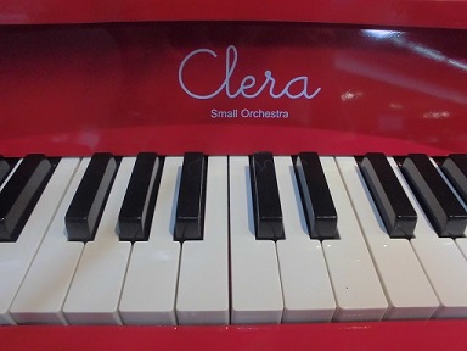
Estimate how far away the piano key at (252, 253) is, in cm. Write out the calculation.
Edges: (248, 158), (251, 323)
Physical size ≈ 9.3 cm
Size in pixels = √((251 − 248)² + (323 − 158)²) = 165 px
Focal length ≈ 350 px
Depth = focal length × physical size / size in pixels = 350 × 9.3 / 165 = 19.7 cm
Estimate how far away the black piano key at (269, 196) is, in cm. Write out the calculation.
Edges: (262, 152), (270, 239)
Physical size ≈ 5.1 cm
Size in pixels = √((270 − 262)² + (239 − 152)²) = 87 px
Depth = focal length × physical size / size in pixels = 350 × 5.1 / 87 = 20.5 cm
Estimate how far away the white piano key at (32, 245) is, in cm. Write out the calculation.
Edges: (65, 158), (0, 323)
Physical size ≈ 9.9 cm
Size in pixels = √((65 − 0)² + (323 − 158)²) = 177 px
Depth = focal length × physical size / size in pixels = 350 × 9.9 / 177 = 19.6 cm
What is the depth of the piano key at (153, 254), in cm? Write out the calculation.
Edges: (167, 156), (158, 324)
Physical size ≈ 9.4 cm
Size in pixels = √((167 − 158)² + (324 − 156)²) = 168 px
Depth = focal length × physical size / size in pixels = 350 × 9.4 / 168 = 19.6 cm
